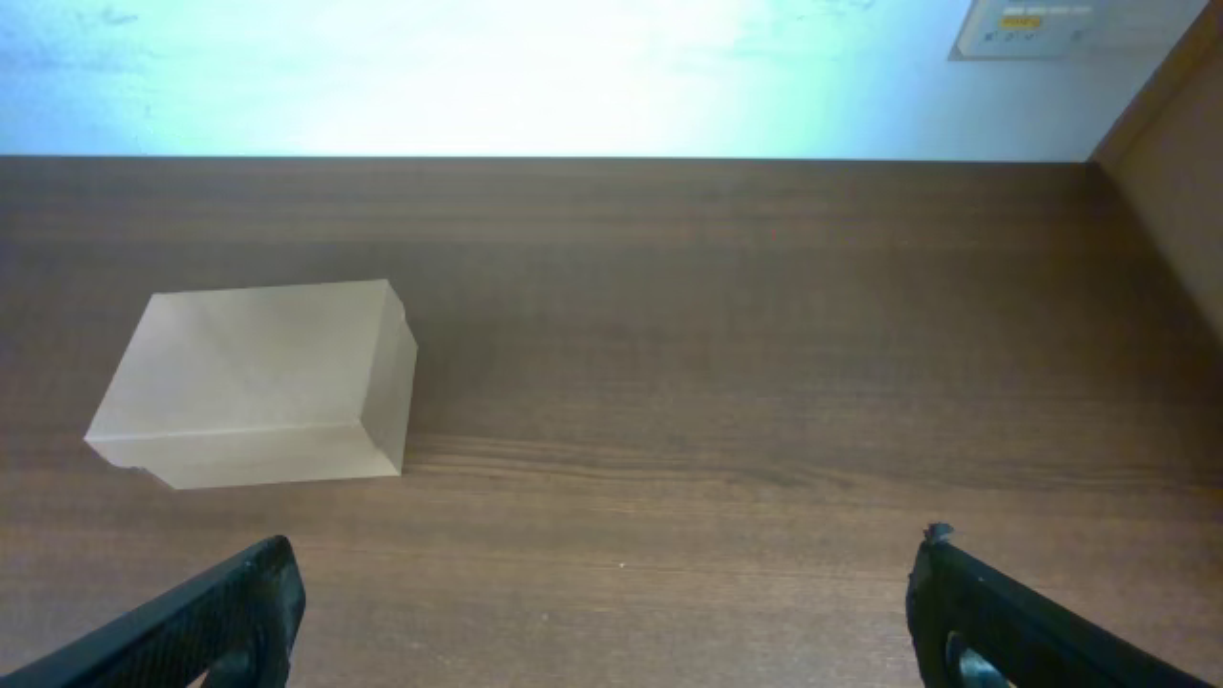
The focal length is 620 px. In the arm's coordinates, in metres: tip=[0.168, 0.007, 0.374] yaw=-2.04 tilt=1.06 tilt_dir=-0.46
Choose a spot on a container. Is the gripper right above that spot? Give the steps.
Container: at (258, 383)
Where the gripper would land: below the picture
Gap right in the picture ≈ -0.260 m
Gap up in the picture ≈ 0.211 m
Picture right, in the arm's axes = (cos(yaw), sin(yaw)) = (cos(-2.04), sin(-2.04)) = (-0.452, -0.892)
Picture up, in the arm's axes = (-sin(yaw), cos(yaw)) = (0.892, -0.452)
Move = gap right · picture right + gap up · picture up = -0.260 · (-0.452, -0.892) + 0.211 · (0.892, -0.452) = (0.306, 0.137) m
Target = tip + move = (0.168, 0.007) + (0.306, 0.137) = (0.474, 0.144) m
Distance to move = √(0.306² + 0.137²) = 0.335 m
Lined up (within 0.02 m)? 0.335 ≥ 0.02, so no
